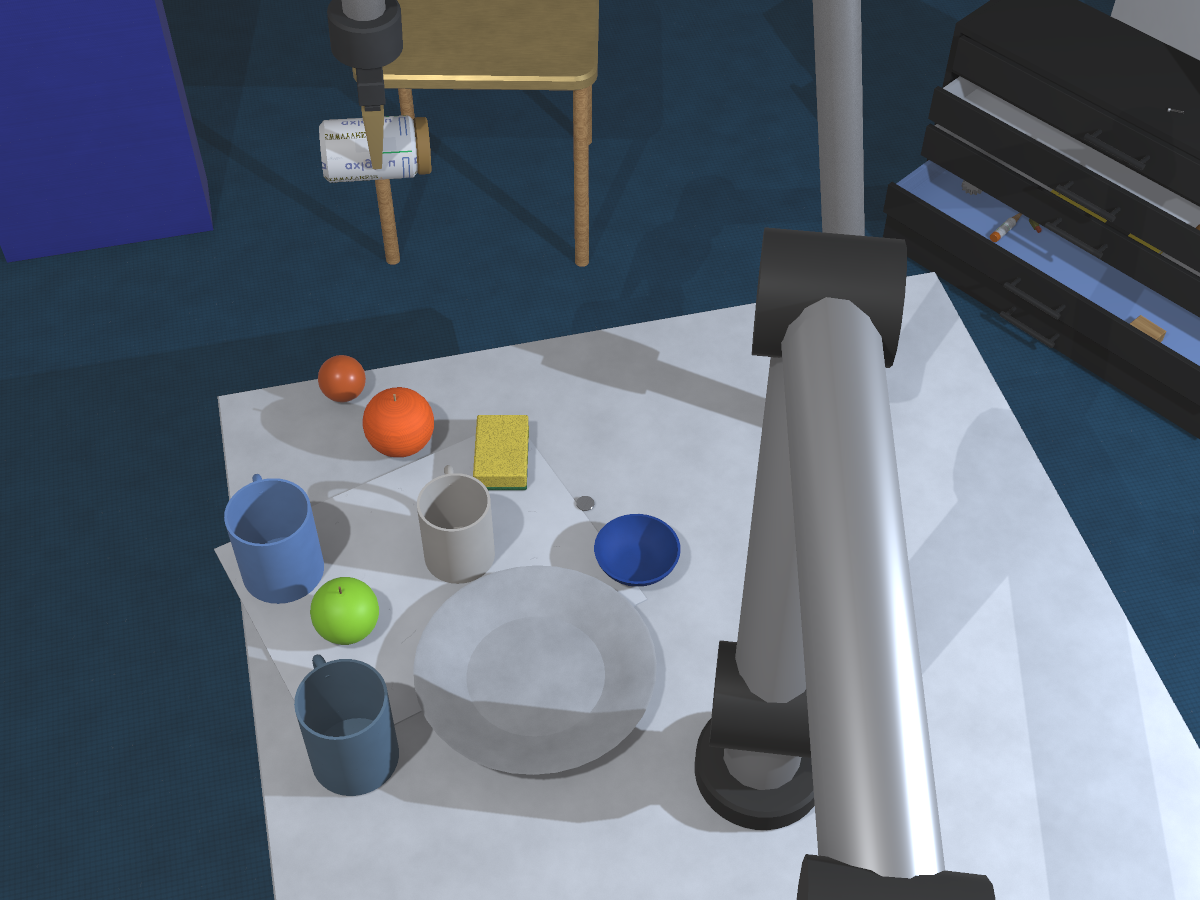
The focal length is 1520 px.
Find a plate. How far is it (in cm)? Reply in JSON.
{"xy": [535, 670], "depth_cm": 159.5}
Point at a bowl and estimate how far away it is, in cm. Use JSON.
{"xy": [637, 549], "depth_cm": 169.6}
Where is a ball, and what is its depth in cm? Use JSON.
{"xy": [341, 378], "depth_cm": 180.2}
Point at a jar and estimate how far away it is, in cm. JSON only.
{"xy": [355, 153], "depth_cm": 163.1}
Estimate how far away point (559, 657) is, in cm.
160.6
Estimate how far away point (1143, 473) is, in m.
2.716
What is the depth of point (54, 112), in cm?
281.8
